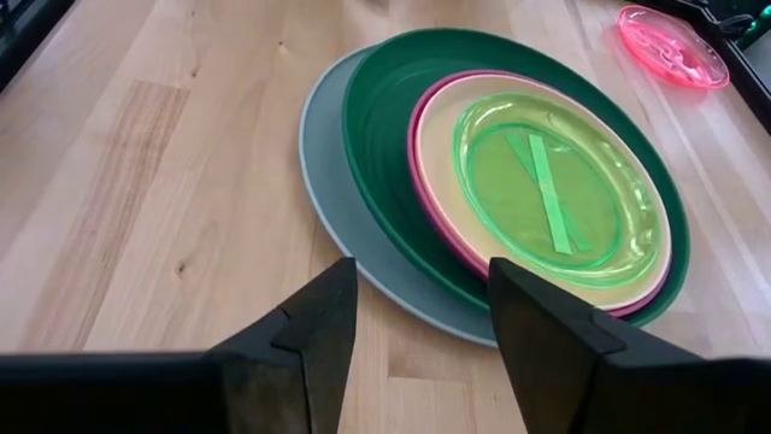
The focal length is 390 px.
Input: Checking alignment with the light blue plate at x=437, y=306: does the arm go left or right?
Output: right
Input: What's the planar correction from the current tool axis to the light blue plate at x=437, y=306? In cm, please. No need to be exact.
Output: 2 right, 6 down
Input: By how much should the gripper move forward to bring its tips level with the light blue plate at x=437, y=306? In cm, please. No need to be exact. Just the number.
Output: 8
